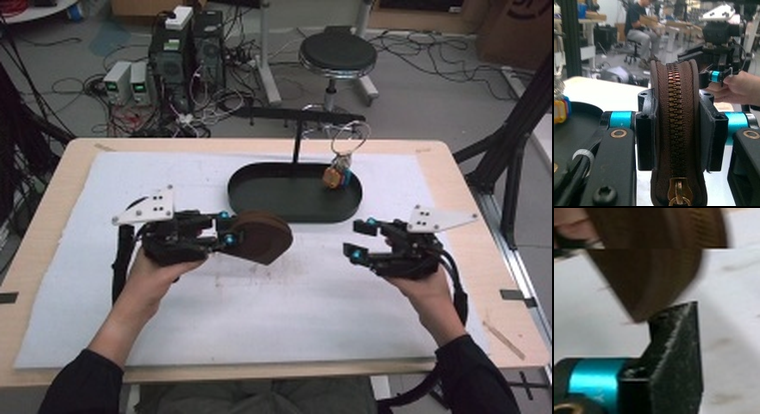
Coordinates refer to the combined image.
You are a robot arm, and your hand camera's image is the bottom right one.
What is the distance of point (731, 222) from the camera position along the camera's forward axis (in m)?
0.610

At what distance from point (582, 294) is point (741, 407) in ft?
0.913

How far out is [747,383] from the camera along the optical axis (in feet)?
1.020

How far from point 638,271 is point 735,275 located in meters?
0.280

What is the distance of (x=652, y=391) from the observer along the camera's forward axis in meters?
0.076

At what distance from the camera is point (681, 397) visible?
9.2 cm

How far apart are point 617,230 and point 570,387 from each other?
0.477 feet

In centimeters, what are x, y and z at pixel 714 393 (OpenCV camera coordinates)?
(4.2, 6.1, 31.3)

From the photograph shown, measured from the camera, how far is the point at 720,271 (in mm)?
487

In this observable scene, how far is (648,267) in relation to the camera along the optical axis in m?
0.202

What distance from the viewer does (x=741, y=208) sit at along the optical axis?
67.5cm

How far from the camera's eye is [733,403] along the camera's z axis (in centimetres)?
29.7

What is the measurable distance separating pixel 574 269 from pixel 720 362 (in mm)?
301

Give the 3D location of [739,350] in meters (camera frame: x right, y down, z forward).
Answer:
(0.069, 0.033, 0.350)
